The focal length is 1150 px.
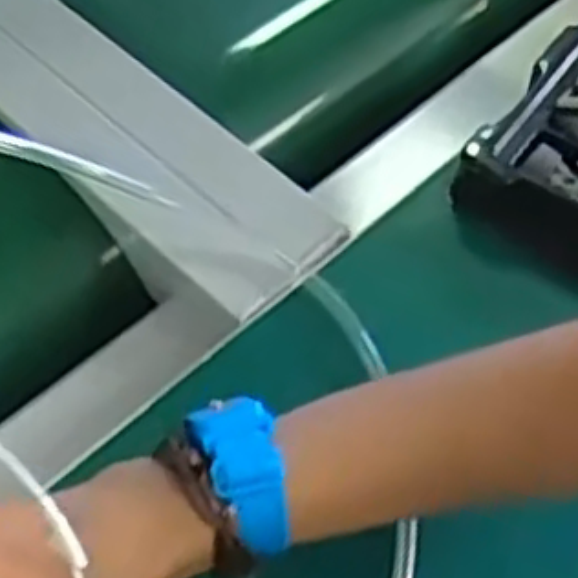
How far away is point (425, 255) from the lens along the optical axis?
0.585 metres

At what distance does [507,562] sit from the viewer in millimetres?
492

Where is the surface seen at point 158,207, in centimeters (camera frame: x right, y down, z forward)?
(-6.6, -4.1, 57.5)

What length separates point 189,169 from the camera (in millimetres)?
607

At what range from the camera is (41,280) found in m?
0.633

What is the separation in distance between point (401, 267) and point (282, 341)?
0.073 metres

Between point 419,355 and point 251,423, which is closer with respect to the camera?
point 251,423

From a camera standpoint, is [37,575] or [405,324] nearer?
[37,575]

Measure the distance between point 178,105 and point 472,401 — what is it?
30.0 centimetres

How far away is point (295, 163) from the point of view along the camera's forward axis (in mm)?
817

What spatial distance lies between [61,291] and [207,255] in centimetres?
11.0

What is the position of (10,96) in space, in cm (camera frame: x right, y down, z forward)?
(-16.0, -11.0, 65.1)

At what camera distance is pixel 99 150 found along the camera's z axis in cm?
62.8

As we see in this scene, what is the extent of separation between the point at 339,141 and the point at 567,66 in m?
0.229

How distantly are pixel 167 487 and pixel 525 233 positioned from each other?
0.245 m

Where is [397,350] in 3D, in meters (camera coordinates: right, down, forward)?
(0.053, 0.030, 0.562)

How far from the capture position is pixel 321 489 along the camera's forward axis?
0.406 m

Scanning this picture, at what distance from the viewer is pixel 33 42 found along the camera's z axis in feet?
2.193

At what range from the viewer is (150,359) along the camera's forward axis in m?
0.587

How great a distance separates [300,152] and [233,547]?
1.493 ft
